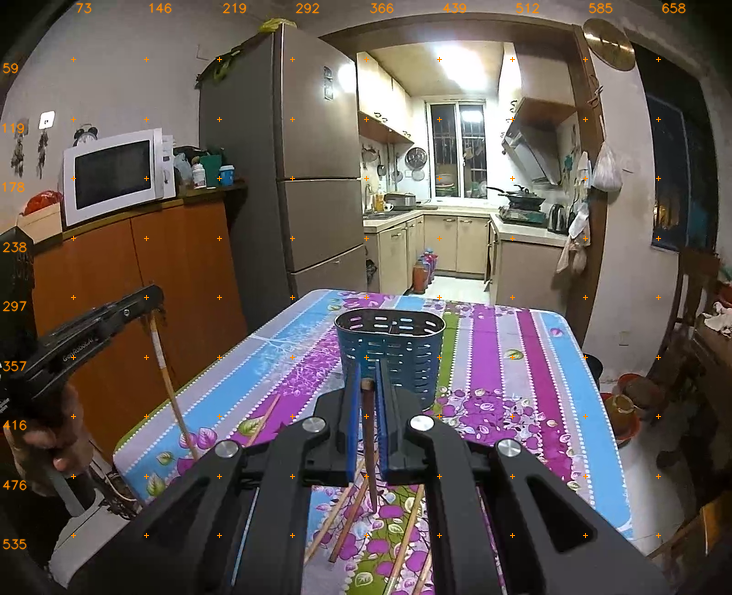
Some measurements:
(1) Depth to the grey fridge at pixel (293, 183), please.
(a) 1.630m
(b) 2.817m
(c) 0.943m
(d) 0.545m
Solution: c
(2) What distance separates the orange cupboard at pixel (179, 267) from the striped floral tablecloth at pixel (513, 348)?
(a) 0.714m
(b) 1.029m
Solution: b
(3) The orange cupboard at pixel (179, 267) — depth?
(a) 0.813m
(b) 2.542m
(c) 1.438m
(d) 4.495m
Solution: a
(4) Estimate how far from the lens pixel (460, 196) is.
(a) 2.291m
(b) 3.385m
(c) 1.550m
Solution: b
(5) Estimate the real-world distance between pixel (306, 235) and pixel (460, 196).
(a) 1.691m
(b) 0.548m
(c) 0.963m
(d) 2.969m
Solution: d
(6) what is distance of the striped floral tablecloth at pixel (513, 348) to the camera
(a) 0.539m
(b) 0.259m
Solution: a
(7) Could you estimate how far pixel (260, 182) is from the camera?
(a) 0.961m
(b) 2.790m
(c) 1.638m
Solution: a
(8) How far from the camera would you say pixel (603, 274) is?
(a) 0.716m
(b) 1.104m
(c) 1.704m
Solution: b
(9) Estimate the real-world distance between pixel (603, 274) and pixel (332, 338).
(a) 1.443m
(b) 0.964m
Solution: a
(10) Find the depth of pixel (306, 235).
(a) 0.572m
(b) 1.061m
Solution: b
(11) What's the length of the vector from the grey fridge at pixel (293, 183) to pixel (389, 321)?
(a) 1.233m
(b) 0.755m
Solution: b
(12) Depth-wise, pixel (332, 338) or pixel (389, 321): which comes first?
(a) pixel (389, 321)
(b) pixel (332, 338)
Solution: a
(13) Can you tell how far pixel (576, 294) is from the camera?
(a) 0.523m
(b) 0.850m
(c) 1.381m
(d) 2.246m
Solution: c
